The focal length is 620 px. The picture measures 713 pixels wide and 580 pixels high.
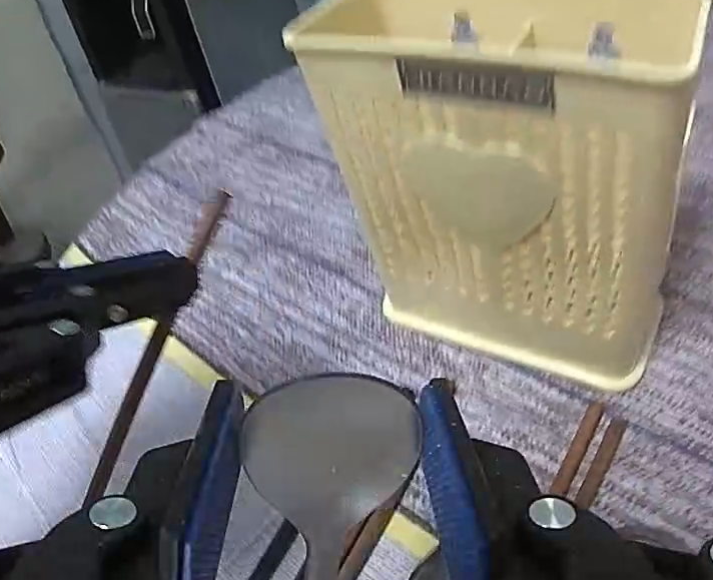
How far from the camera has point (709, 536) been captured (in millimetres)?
195

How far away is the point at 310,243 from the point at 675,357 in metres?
0.214

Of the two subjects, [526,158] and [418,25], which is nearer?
[526,158]

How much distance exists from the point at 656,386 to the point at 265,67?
95.6 cm

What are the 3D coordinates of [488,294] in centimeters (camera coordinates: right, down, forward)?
(5.5, 0.2, 25.4)

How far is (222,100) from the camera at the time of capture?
3.236 feet

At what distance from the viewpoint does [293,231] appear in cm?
37.8

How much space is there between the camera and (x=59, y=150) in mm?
1085

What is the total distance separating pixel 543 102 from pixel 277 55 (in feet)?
3.224

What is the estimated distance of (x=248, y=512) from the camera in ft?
0.832

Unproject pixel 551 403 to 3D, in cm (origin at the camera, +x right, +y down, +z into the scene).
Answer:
(8.5, 5.0, 25.7)

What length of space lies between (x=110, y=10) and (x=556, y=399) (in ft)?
3.300

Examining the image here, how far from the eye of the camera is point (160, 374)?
0.320 metres

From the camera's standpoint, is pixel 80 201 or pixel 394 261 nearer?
pixel 394 261

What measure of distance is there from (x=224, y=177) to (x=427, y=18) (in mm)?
239

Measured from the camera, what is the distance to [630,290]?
0.208 metres

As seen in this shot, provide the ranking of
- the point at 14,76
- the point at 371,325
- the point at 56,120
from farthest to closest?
1. the point at 56,120
2. the point at 14,76
3. the point at 371,325

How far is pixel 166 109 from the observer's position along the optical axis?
100.9cm

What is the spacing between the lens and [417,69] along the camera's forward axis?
7.25 inches

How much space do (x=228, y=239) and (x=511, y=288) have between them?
0.205 meters

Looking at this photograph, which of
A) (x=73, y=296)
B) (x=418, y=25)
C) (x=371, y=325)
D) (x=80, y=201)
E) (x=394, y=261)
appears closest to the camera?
(x=73, y=296)

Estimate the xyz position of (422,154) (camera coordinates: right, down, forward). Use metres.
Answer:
(0.023, -0.047, 0.211)

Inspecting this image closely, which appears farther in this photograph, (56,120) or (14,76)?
(56,120)
